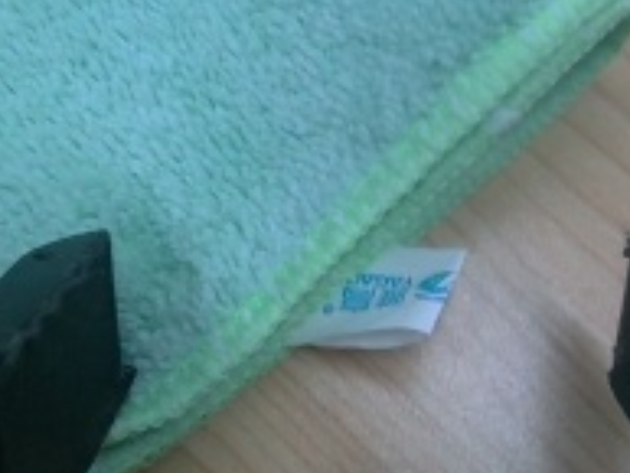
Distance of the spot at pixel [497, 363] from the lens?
around 11 centimeters
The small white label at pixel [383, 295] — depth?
around 10 centimeters
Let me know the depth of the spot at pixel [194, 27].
around 10 centimeters
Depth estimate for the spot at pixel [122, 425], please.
around 9 centimeters
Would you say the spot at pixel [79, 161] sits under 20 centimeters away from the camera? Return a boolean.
true
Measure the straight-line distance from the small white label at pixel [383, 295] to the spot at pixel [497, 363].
around 3 centimeters
